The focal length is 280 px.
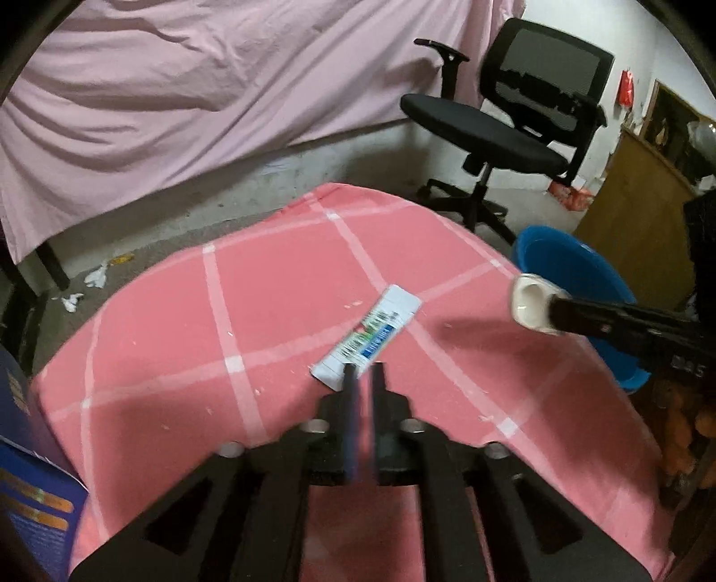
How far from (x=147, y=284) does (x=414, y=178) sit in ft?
3.973

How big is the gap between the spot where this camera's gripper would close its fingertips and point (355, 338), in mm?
25

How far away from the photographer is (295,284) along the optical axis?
6.75 inches

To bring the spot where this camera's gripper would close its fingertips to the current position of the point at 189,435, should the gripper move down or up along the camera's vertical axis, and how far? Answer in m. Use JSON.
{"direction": "down", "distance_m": 0.028}

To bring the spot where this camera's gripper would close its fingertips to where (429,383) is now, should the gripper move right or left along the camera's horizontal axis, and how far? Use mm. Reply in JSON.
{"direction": "right", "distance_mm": 37}

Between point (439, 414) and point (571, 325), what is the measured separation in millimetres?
89

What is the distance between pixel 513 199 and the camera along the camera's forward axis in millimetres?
1399

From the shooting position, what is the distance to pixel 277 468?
2.37 inches

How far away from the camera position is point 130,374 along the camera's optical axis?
11.1cm

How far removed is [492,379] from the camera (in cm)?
13.3

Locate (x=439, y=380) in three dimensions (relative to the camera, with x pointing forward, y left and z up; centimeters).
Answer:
(13.6, -4.2, -4.1)

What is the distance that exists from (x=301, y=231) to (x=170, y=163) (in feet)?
2.488

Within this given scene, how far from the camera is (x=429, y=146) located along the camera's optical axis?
1031 millimetres

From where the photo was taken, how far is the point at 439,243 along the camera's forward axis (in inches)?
8.54

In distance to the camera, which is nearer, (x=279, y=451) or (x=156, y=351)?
(x=279, y=451)

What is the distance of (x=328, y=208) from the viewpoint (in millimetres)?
226

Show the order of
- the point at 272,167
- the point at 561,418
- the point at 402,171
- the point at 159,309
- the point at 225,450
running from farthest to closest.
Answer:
1. the point at 402,171
2. the point at 272,167
3. the point at 159,309
4. the point at 561,418
5. the point at 225,450

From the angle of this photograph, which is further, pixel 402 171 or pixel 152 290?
pixel 402 171

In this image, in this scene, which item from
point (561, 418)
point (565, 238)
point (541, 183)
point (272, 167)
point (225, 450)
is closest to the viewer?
point (225, 450)

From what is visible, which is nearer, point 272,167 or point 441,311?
point 441,311

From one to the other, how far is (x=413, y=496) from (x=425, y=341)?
8.7 centimetres

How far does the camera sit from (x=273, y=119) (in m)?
0.678

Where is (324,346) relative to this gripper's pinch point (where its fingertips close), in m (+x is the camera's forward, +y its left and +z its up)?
(0.016, 0.019, 0.011)

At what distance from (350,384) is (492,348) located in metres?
0.094

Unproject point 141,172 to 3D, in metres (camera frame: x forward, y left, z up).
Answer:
(0.565, 0.660, 0.395)

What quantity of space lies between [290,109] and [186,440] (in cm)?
88.7

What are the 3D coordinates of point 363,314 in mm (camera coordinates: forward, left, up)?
(164, -3, -7)
